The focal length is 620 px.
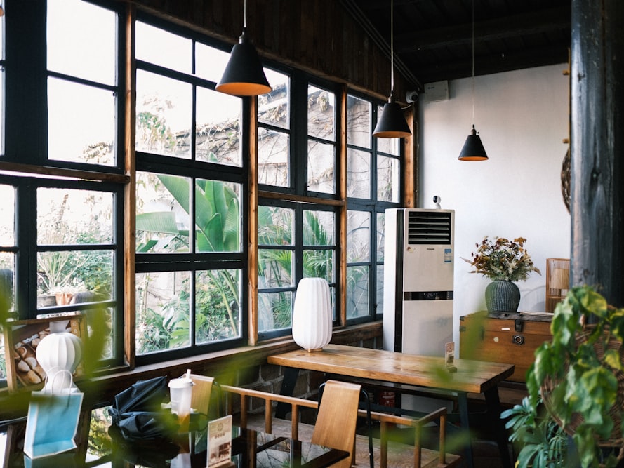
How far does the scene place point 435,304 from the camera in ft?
18.3

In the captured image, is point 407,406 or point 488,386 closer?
point 488,386

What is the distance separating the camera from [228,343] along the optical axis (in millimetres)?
4312

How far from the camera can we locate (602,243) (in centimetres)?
202

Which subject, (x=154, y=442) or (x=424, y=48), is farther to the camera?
(x=424, y=48)

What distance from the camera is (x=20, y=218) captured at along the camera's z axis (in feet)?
10.1

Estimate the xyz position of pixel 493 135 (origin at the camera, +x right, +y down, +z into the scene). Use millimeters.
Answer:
(1823, -992, 6229)

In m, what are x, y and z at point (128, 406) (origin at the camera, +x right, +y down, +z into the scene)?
(-0.72, 0.68, 2.47)

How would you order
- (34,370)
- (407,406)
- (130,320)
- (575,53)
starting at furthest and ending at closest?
1. (407,406)
2. (130,320)
3. (34,370)
4. (575,53)

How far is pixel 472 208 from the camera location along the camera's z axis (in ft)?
20.8

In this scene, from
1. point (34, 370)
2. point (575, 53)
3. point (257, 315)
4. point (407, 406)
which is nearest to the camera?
point (575, 53)

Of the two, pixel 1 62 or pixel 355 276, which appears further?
pixel 355 276

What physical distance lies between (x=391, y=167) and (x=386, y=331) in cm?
175

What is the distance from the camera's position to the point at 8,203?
10.1 ft

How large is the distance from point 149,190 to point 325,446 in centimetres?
195

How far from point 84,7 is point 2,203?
119 centimetres

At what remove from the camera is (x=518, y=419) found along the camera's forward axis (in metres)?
2.42

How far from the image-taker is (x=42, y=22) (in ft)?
10.4

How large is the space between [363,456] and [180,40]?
2.81 m

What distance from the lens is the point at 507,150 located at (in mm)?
6146

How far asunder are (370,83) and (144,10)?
2.59 metres

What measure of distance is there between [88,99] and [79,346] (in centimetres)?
333

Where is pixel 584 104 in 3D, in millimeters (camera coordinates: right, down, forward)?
(902, -430, 2056)
